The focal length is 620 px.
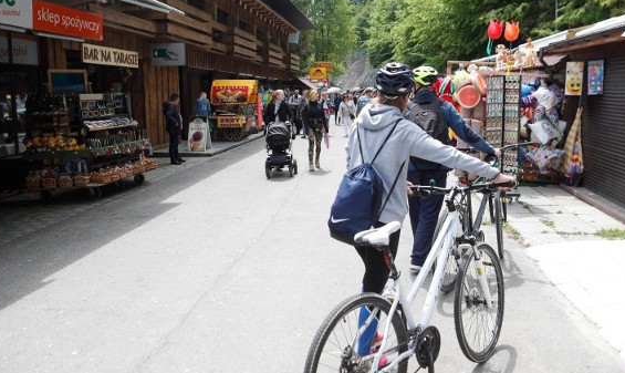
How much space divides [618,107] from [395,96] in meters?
7.56

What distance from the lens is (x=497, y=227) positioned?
6.58 m

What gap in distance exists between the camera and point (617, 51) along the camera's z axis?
9779 millimetres

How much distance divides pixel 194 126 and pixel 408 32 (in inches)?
988

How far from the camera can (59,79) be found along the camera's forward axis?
11.4 metres

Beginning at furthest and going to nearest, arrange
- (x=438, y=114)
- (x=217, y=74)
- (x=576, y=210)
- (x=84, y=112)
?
1. (x=217, y=74)
2. (x=84, y=112)
3. (x=576, y=210)
4. (x=438, y=114)

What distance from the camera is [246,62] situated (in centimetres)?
3240

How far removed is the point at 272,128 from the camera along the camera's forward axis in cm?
1367

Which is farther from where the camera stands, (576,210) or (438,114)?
(576,210)

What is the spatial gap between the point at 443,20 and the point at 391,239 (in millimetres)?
28033

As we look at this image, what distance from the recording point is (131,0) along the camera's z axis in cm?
1058

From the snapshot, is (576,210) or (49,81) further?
(49,81)

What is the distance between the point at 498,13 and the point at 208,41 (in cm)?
1236

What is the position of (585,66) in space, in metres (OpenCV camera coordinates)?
(4.82, -2.11, 11.09)

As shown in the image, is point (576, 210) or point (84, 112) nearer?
point (576, 210)

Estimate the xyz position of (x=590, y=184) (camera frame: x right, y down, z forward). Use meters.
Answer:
(4.85, -0.04, 10.99)

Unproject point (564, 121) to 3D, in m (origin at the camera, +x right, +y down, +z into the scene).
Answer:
(4.85, -1.26, 12.08)

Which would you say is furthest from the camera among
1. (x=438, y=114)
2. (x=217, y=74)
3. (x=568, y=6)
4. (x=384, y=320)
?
(x=217, y=74)

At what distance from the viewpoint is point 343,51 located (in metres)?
67.4

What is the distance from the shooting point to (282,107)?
1583 cm

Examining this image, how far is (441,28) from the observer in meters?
30.4

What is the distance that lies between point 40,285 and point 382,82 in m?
4.17

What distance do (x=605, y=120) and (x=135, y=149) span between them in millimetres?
8703
